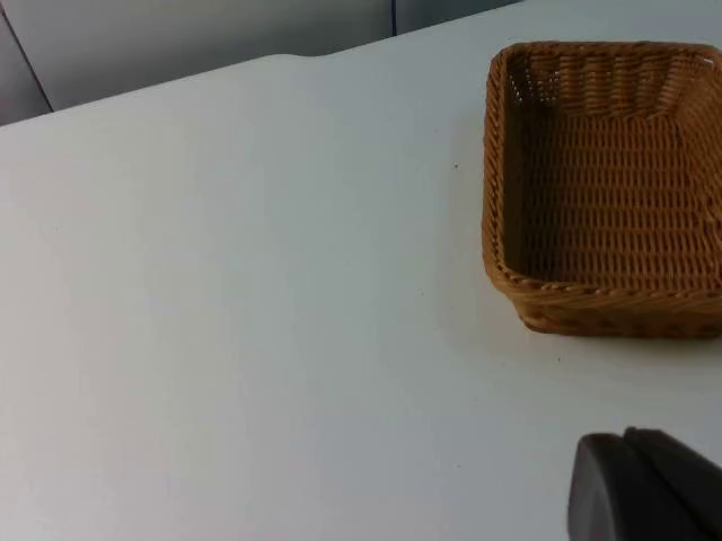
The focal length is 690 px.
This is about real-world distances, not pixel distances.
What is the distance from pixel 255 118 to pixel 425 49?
207 mm

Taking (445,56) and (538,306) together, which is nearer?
(538,306)

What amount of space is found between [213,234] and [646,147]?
37.5 cm

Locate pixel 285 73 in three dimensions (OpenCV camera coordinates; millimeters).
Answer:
(-84, -222, 737)

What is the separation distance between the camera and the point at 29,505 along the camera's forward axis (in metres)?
0.425

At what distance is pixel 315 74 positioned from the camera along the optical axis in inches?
28.79

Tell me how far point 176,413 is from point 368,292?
0.162 metres

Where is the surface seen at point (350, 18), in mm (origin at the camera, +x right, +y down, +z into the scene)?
(-17, -296, 778)

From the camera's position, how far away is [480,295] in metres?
0.513

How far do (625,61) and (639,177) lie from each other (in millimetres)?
104

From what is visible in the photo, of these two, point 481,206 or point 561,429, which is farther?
point 481,206

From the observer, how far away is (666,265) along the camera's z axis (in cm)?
50.9

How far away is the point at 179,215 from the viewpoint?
0.593 m

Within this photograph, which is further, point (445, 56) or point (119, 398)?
point (445, 56)

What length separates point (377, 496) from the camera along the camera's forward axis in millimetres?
416

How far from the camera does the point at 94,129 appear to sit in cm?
68.7

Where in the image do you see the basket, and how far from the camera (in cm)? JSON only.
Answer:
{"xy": [493, 169], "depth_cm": 51.5}

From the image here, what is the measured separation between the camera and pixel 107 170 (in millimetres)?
640
